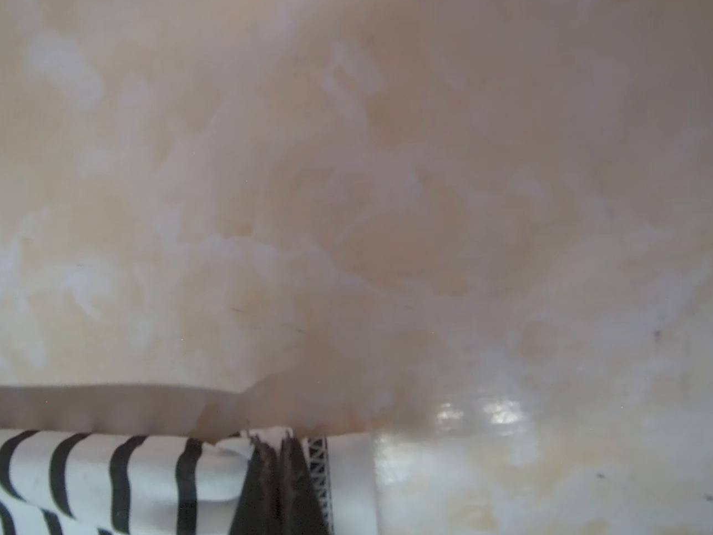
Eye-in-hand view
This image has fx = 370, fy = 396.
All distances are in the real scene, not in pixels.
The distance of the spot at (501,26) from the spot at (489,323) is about 3 inches.
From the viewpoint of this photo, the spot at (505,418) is 4 inches away.
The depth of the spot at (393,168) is 4 inches.
